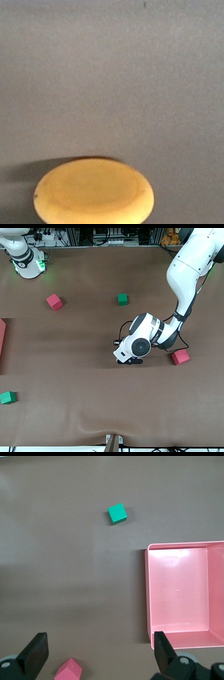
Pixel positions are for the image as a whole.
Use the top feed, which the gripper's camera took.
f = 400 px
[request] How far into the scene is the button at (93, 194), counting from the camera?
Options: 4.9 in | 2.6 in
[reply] 4.9 in
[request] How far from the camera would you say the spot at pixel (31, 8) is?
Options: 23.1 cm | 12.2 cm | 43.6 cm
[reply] 12.2 cm
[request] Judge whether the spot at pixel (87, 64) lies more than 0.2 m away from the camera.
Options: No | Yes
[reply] No
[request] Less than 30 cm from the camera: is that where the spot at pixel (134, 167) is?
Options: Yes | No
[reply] Yes
